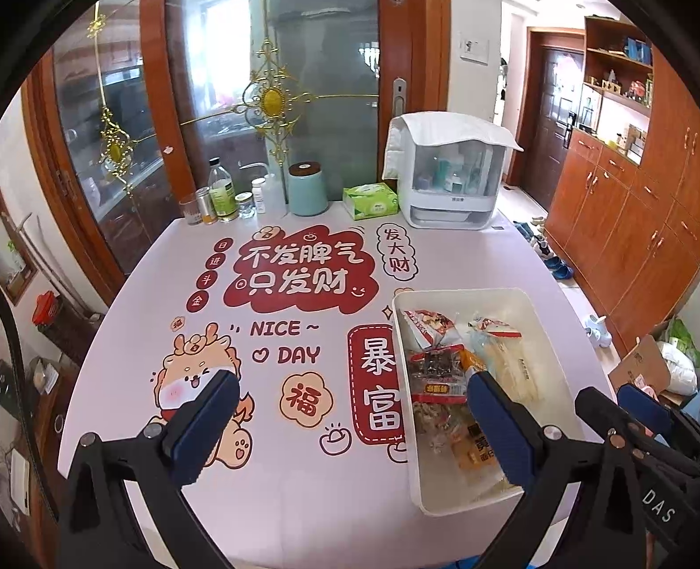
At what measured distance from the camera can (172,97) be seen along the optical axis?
531mm

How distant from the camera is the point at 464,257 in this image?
61.1 cm

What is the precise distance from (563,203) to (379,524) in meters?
2.375

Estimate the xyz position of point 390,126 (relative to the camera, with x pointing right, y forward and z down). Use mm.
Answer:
(105, 616, -412)

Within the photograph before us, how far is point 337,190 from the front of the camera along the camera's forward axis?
83.1 centimetres

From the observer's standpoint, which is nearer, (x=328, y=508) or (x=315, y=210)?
(x=328, y=508)

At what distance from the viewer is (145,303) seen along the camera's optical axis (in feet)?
1.716

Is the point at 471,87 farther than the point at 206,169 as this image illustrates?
No

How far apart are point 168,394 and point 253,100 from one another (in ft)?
2.447

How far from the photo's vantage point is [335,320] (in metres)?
0.486

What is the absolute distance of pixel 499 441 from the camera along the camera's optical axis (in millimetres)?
73

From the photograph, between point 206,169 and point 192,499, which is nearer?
point 192,499

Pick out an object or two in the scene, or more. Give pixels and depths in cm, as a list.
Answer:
- printed table (307,483): 28.6 cm
- green tissue pack (369,200): 70.0 cm
- teal canister (307,189): 69.4 cm
- red label (436,372): 33.8 cm
- white bin (462,294): 41.4 cm
- white cloth-covered storage box (449,182): 60.4 cm

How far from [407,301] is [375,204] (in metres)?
0.375

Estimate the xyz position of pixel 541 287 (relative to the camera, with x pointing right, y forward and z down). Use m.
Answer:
(0.457, 0.533, 0.003)

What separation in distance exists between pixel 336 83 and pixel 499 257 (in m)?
0.634

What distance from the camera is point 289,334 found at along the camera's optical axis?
1.524ft

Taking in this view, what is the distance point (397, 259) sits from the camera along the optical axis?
60.5 centimetres
